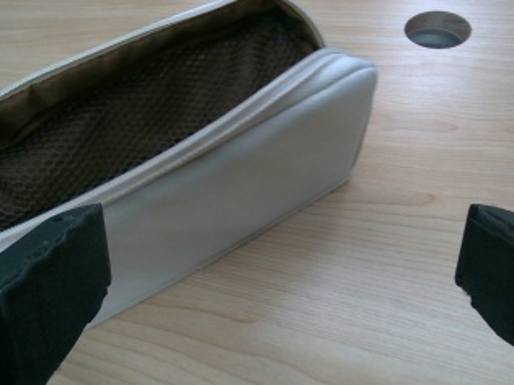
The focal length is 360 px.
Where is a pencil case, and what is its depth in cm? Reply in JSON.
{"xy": [110, 128], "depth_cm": 16.4}
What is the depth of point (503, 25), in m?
0.276
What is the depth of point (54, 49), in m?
0.360
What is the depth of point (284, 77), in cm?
12.6
